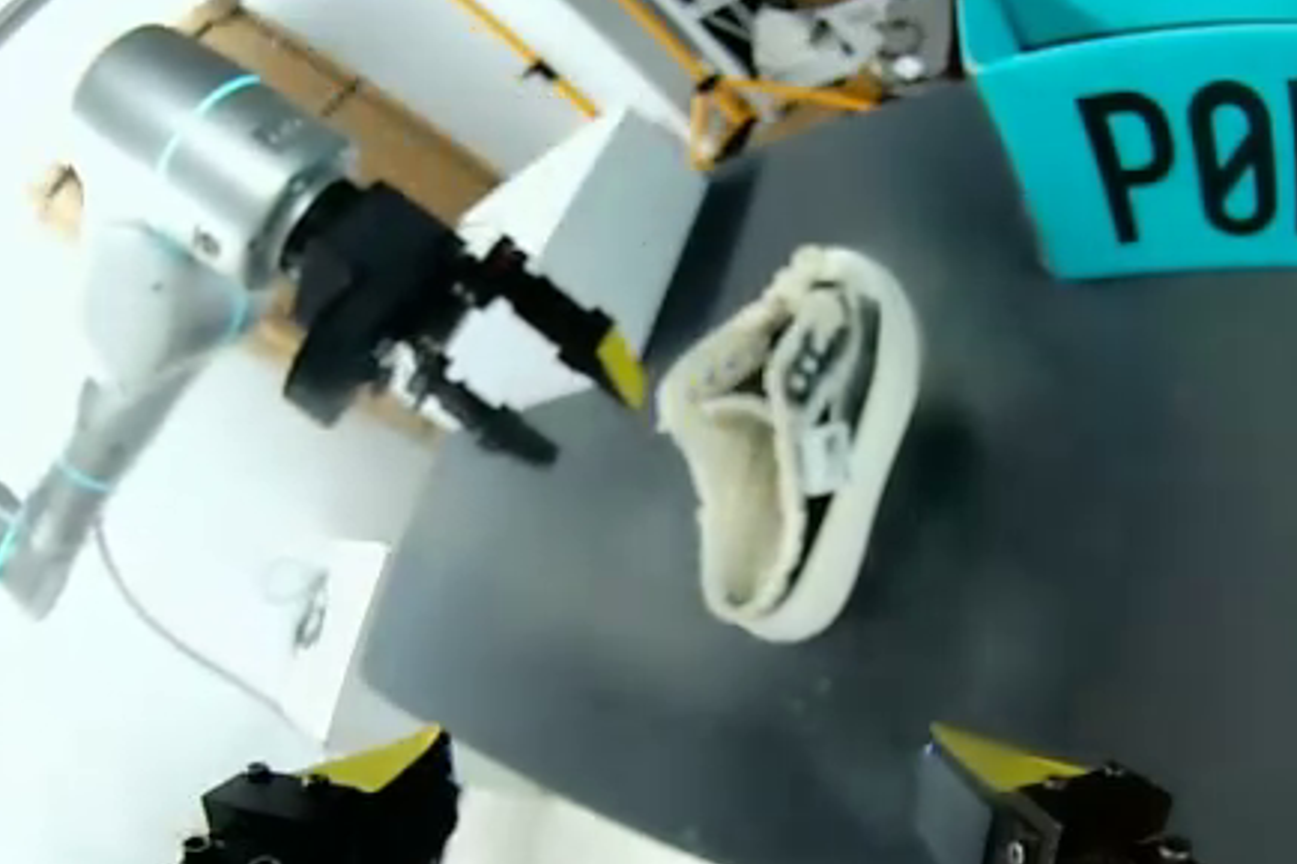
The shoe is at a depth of 0.309 meters.
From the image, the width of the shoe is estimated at 0.141 meters.
